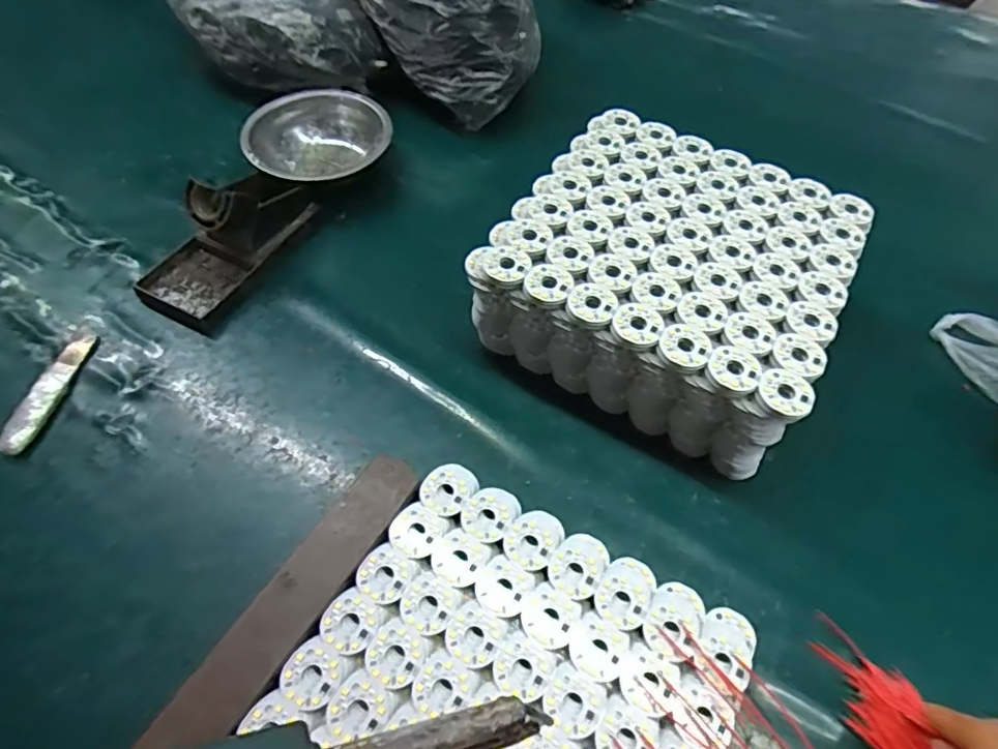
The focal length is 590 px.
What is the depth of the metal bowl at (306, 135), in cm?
55.3
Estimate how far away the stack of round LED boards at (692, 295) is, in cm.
44.3
